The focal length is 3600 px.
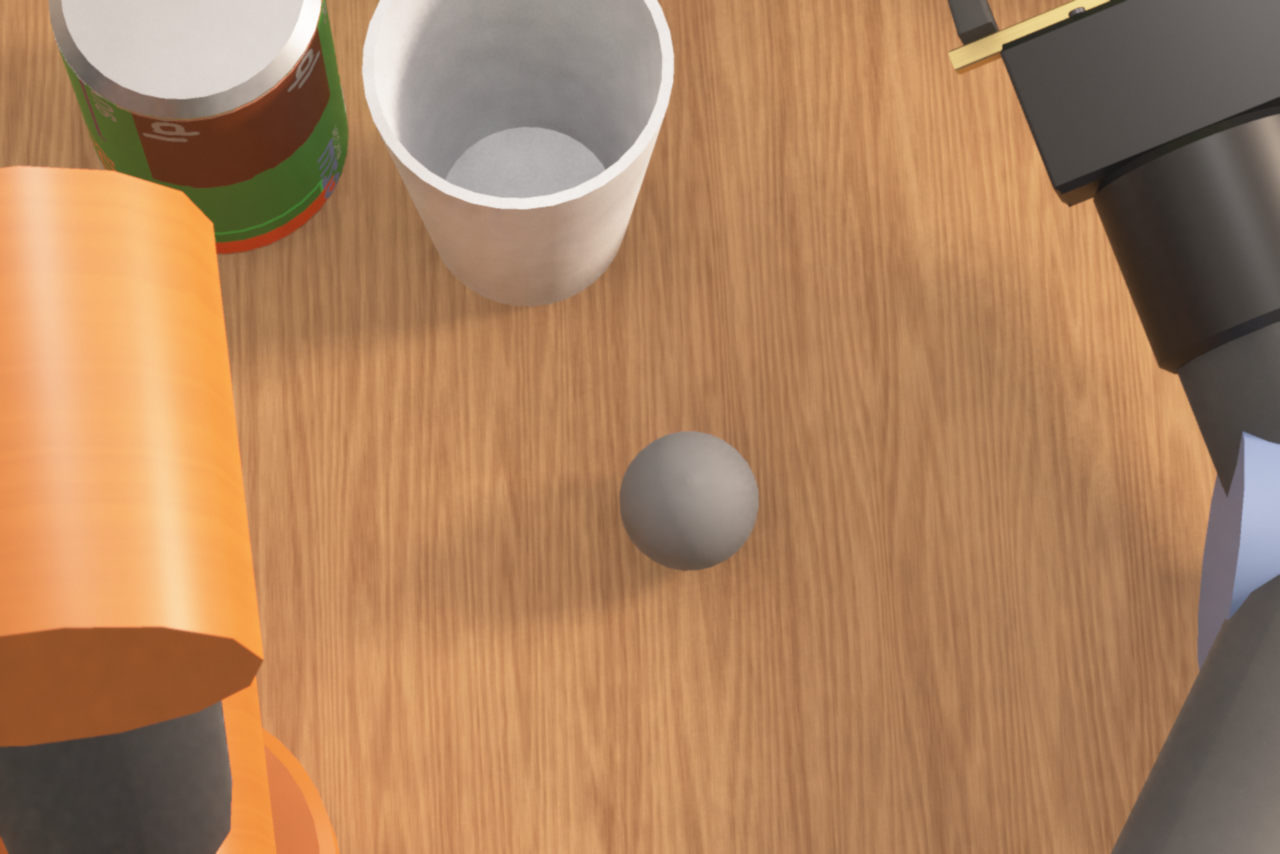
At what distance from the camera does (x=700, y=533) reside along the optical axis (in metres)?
1.003

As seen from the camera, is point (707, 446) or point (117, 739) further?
point (707, 446)

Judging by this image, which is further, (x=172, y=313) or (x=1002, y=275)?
(x=1002, y=275)

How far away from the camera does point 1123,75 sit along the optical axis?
99.3cm

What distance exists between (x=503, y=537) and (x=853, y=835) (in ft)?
0.434

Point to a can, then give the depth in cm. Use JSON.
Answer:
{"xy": [213, 104], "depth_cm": 96.2}

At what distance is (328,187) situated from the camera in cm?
105.9

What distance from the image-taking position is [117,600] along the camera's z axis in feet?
1.948

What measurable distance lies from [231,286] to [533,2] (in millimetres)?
130

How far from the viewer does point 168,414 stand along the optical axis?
0.613 meters

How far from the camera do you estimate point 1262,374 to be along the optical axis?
96.9 cm

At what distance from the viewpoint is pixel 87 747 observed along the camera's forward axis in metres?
0.716

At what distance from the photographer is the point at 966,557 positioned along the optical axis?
1.036m

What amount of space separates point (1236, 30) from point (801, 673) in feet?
0.714

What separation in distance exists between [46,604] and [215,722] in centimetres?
20.1

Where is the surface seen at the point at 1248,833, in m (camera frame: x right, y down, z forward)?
(0.147, 0.099, 0.872)

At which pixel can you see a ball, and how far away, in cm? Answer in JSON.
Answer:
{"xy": [688, 501], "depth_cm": 100.0}

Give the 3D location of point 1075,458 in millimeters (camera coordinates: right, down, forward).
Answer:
(127, 9, 1046)

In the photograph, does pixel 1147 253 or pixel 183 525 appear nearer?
pixel 183 525
